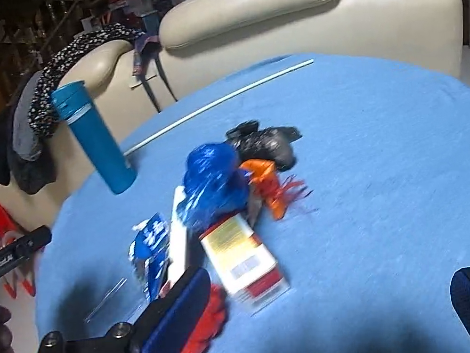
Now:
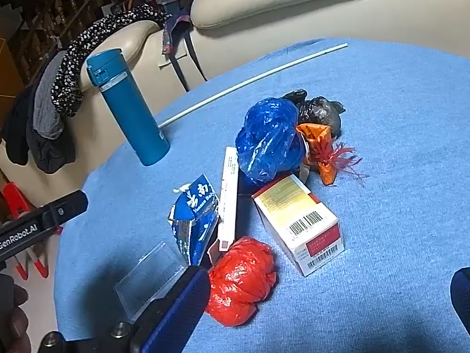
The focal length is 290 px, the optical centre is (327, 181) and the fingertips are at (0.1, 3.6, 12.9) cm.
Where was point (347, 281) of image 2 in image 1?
[291, 320]
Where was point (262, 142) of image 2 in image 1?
[195, 192]
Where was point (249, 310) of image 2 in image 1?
[200, 346]
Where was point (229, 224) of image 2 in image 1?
[178, 265]
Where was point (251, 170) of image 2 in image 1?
[186, 220]
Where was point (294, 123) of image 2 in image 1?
[232, 166]
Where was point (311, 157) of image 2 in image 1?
[259, 192]
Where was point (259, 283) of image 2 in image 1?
[207, 321]
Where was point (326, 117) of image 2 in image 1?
[276, 148]
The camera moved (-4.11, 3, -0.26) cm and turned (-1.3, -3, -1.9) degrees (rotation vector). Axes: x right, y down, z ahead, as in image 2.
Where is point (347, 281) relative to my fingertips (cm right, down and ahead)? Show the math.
In image 1: (291, 320)
Lens distortion: too large to triangulate
Depth ~ 24.2 cm
Right of the camera ~ 1.8 cm
Down from the camera ~ 8.7 cm
From the fingertips = (right, down, depth) - fingertips = (1.8, 8.7, 24.2) - (0.1, 3.6, 12.9) = (1.7, 5.1, 11.3) cm
Between the fingers? no
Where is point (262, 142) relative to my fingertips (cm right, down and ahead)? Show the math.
In image 1: (195, 192)
Lens distortion: too large to triangulate
Depth ~ 22.0 cm
Right of the camera ~ -5.0 cm
Down from the camera ~ -3.1 cm
From the fingertips = (right, down, depth) - fingertips = (-5.0, -3.1, 22.0) - (0.1, 3.6, 12.9) = (-5.1, -6.7, 9.1) cm
Between the fingers? no
